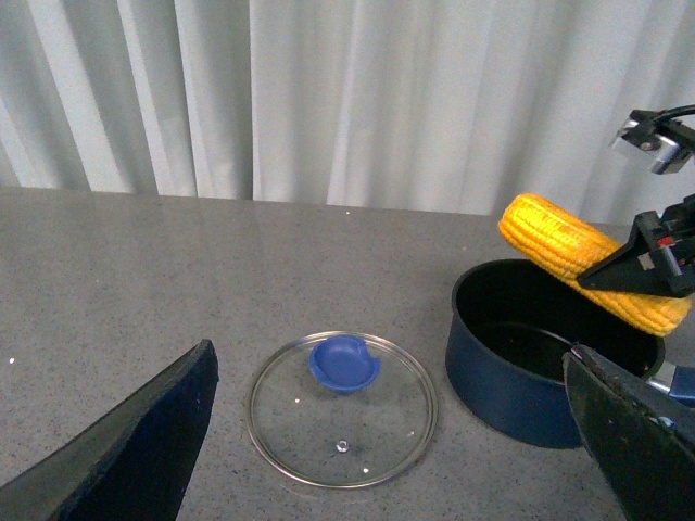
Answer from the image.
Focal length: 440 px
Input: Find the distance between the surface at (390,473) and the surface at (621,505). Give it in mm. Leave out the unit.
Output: 274
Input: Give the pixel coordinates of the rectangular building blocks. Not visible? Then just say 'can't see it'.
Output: can't see it
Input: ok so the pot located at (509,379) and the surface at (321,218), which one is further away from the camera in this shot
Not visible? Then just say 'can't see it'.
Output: surface at (321,218)
